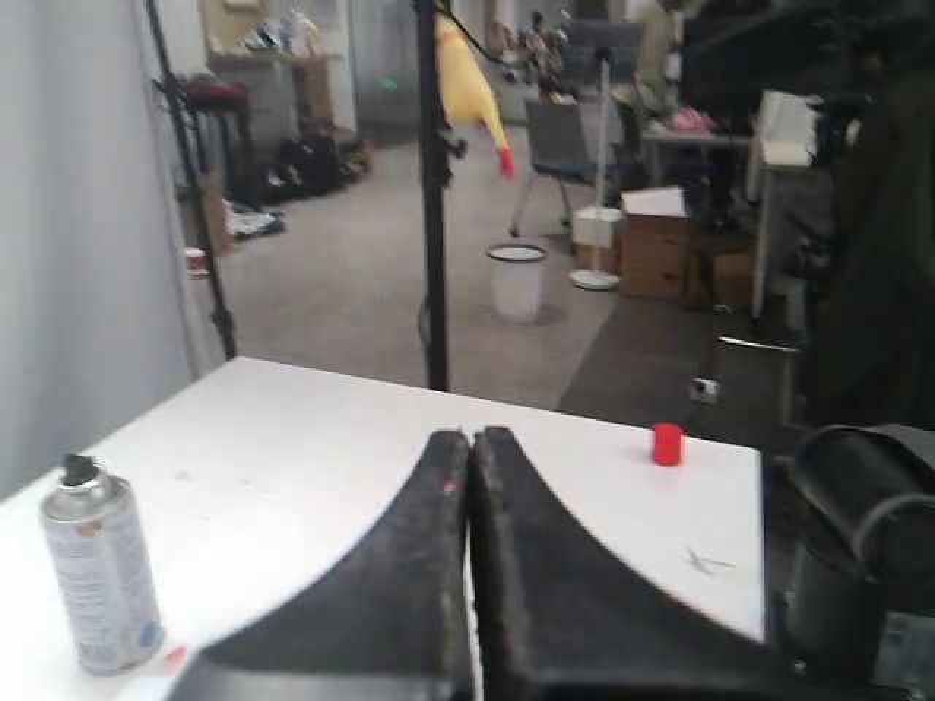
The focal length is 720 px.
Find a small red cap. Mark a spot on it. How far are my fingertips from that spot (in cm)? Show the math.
Where the fingertips would meet: at (474, 509), depth ≈ 12.0 cm
Small red cap: at (668, 443), depth ≈ 77.4 cm
Ahead = object depth - fingertip depth = 77.4 - 12.0 = 65.4 cm
Right of the fingertips ≈ 21.7 cm
Down from the fingertips ≈ 10.3 cm
Total distance = sqrt(ahead^2 + right^2 + down^2) = sqrt(65.4^2 + 21.7^2 + 10.3^2) = 69.7 cm
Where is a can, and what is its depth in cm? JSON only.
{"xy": [101, 571], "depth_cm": 49.0}
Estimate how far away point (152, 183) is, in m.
1.21
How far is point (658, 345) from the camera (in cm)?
292.4
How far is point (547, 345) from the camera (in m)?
2.91
